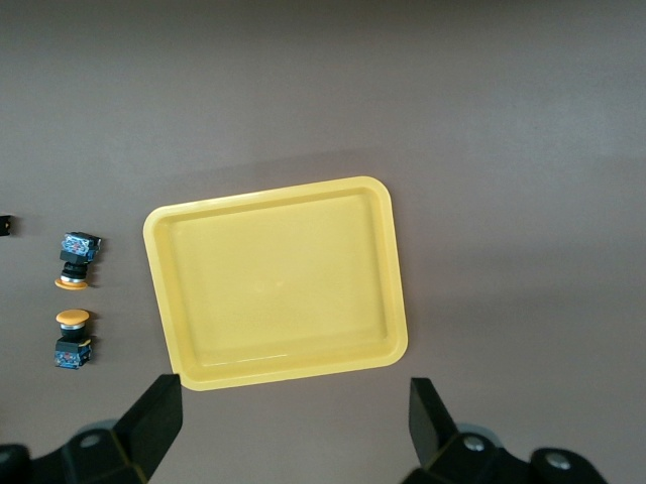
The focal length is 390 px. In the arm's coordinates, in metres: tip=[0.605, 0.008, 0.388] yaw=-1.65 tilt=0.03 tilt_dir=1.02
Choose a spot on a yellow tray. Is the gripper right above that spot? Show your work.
Yellow tray: at (277, 281)
Spot straight below the gripper: (321, 256)
Error right in the image: about -0.064 m
Error up in the image: about -0.035 m
Image right, in the arm's axes = (cos(yaw), sin(yaw)) = (cos(-1.65), sin(-1.65)) = (-0.079, -0.997)
Image up, in the arm's axes = (-sin(yaw), cos(yaw)) = (0.997, -0.079)
Move = error right * image right + error up * image up = -0.064 * (-0.079, -0.997) + (-0.035) * (0.997, -0.079) = (-0.030, 0.067) m
Goal = tip + move = (0.605, 0.008) + (-0.030, 0.067) = (0.575, 0.075) m
Distance to move = sqrt((-0.030)^2 + 0.067^2) = 0.073 m
Lined up (within 0.02 m)? 0.073 >= 0.02, so no
